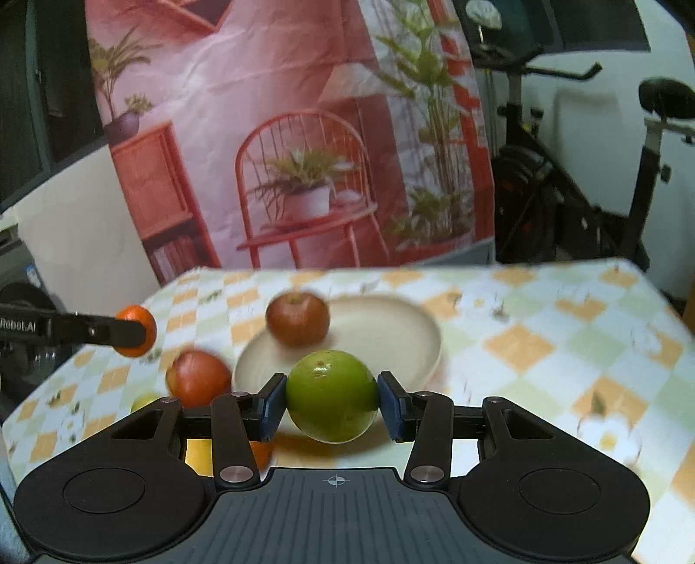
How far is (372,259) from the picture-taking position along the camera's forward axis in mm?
1090

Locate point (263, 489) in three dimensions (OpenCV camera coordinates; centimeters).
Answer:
(-1.3, 3.4, 5.2)

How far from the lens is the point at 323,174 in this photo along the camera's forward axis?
927 millimetres

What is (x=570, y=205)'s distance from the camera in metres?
0.853

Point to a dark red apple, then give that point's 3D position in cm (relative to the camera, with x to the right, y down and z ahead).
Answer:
(298, 324), at (-3.4, 2.0, 31.3)

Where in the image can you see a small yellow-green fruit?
[146,401]

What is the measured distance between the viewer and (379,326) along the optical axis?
33.7cm

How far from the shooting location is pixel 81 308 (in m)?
1.100

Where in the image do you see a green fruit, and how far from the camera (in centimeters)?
[331, 396], 11.8 centimeters

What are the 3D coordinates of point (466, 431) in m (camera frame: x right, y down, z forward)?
(0.039, 0.037, 0.084)

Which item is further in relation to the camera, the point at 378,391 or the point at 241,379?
the point at 241,379

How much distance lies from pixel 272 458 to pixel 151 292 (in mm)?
1198

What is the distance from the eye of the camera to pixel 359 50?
776 mm

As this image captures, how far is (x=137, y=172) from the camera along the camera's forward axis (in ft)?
2.468

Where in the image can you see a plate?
(391,321)

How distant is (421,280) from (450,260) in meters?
0.830

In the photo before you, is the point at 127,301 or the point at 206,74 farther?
the point at 127,301

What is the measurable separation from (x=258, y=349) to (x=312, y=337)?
2.42 inches

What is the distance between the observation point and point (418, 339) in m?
0.300

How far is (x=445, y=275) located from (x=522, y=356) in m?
0.192

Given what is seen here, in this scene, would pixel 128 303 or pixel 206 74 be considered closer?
pixel 206 74
